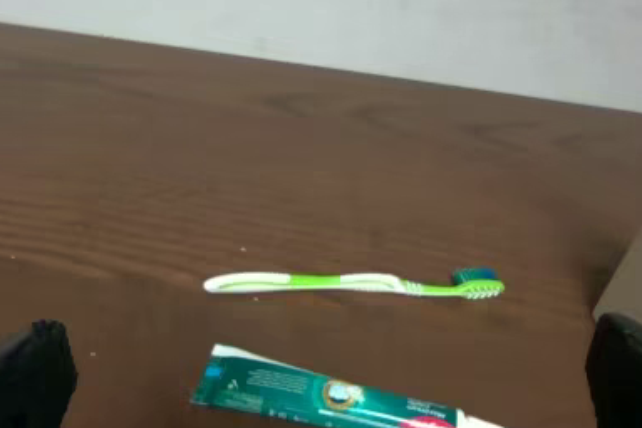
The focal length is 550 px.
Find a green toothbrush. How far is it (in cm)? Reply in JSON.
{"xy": [475, 284], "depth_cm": 34.9}
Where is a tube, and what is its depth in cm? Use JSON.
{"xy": [252, 385], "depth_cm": 26.0}
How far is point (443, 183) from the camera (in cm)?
45.1
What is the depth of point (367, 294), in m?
0.334
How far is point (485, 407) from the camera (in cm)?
27.8
